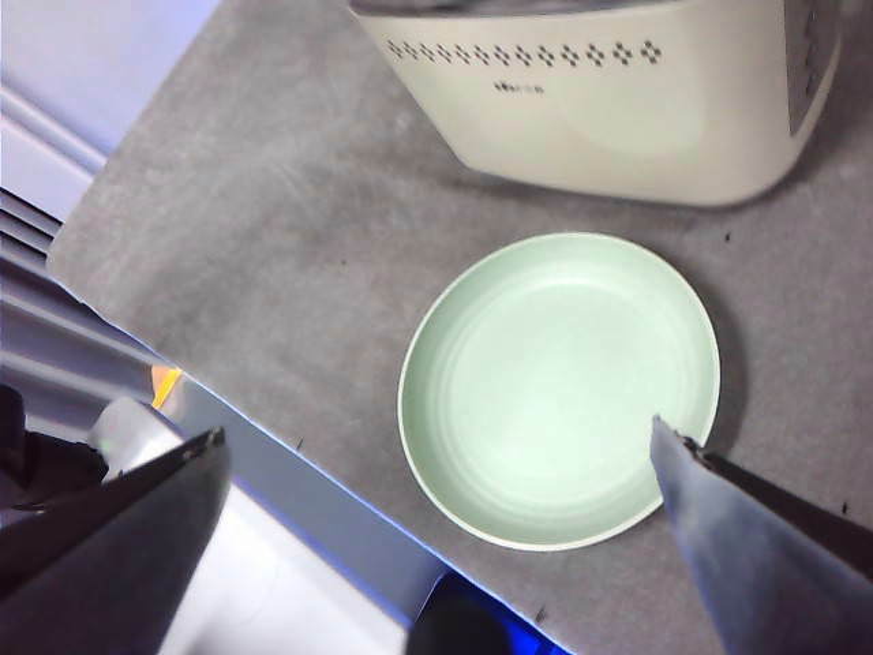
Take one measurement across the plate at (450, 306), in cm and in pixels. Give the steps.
True size ≈ 20.0 cm
Opposite edges: (460, 526), (653, 253)
Size in pixels = √((653 - 460)² + (526 - 253)²) = 334 px
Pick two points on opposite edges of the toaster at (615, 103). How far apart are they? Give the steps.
True size ≈ 24.4 cm
Opposite edges: (418, 103), (824, 103)
Size in pixels = 824 - 418 = 406 px
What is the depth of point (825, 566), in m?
0.084
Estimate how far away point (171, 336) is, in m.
0.599
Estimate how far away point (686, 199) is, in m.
0.379
